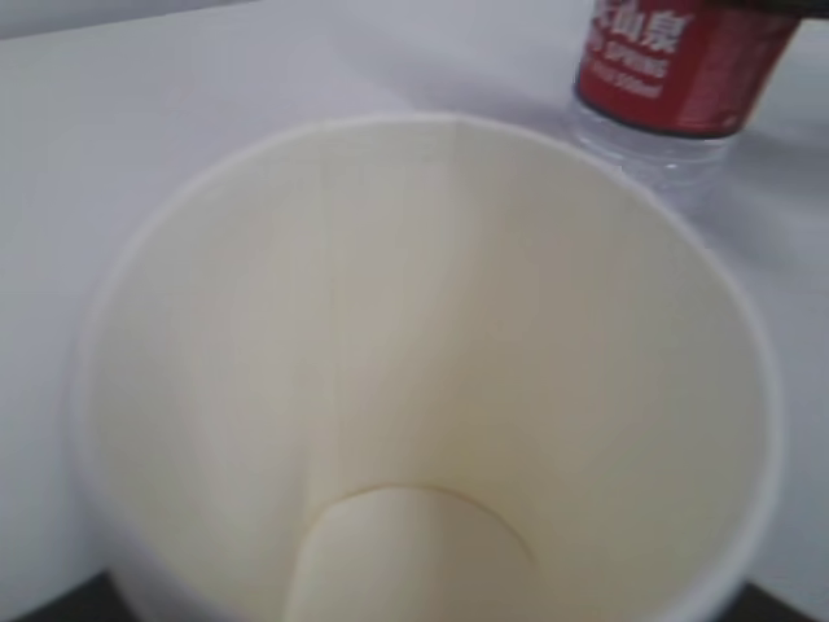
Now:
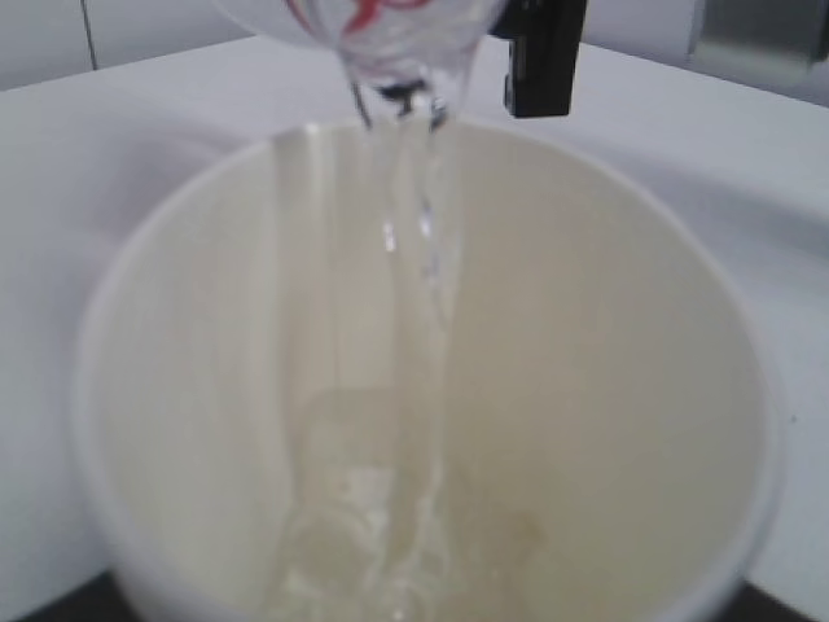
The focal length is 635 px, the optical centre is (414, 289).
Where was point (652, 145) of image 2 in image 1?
out of view
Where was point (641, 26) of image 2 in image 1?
out of view
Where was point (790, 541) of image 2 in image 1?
out of view
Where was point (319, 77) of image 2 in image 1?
out of view
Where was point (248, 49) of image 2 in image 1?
out of view
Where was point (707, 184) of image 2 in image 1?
out of view
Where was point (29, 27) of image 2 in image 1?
out of view
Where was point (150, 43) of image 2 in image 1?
out of view
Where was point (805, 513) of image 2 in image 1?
out of view
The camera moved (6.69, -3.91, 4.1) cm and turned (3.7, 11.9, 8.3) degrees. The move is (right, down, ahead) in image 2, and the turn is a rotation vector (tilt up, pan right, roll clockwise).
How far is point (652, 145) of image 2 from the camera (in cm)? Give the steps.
In image 1: out of view, so can't triangulate
Depth by eye ≈ 41.0 cm
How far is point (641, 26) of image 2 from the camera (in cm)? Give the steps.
In image 1: out of view, so can't triangulate
Depth by eye ≈ 59.6 cm
